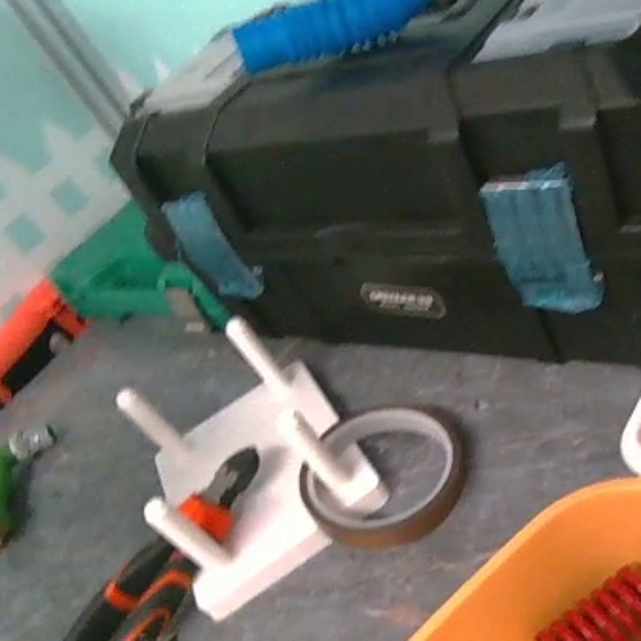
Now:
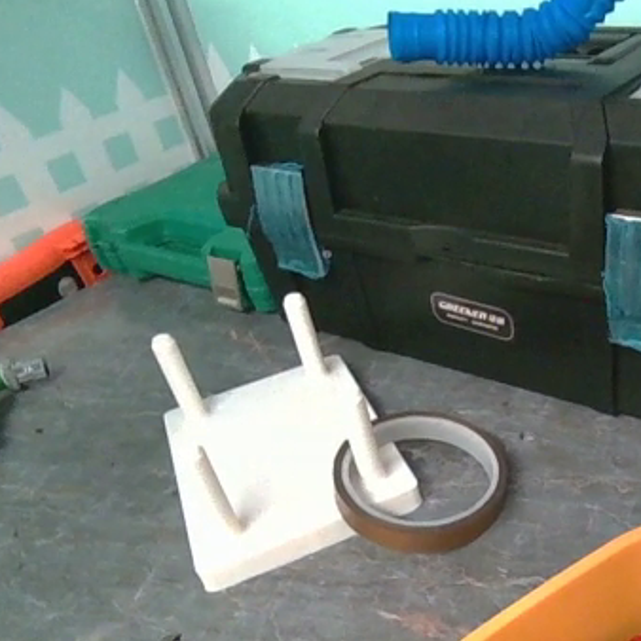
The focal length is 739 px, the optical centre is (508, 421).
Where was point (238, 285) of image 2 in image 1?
[198, 310]
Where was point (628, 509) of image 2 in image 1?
[581, 461]
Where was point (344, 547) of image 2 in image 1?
[328, 553]
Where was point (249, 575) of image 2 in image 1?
[249, 597]
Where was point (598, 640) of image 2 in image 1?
[552, 603]
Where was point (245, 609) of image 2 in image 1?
[251, 631]
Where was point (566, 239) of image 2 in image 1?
[454, 216]
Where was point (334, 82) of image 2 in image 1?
[209, 105]
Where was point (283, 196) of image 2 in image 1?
[199, 227]
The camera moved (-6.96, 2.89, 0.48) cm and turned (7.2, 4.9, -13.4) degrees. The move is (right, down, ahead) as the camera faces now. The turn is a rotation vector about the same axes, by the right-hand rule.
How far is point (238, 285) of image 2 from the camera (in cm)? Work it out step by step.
In image 1: (198, 310)
Lens distortion: small
Corrected for the turn = (198, 310) rotated by (-7.2, -4.9, 13.4) degrees = (152, 323)
Shift in x = 152 - 238 = -86 px
Pixels from centre = 152 - 508 = -356 px
Depth = (focal length · move right - pixels from centre · move ahead) / shift = (739 · (-6.96) - (-356) · 0.48) / (-86) = (-5143.44 - (-170.88)) / (-86) = -4972.56 / (-86) = 57.8 cm
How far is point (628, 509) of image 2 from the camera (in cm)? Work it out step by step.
In image 1: (581, 461)
Lens distortion: small
Corrected for the turn = (581, 461) rotated by (-7.2, -4.9, 13.4) degrees = (496, 563)
Shift in x = 496 - 628 = -132 px
Pixels from centre = 496 - 508 = -12 px
Depth = (focal length · move right - pixels from centre · move ahead) / shift = (739 · (-6.96) - (-12) · 0.48) / (-132) = (-5143.44 - (-5.76)) / (-132) = -5137.68 / (-132) = 38.9 cm
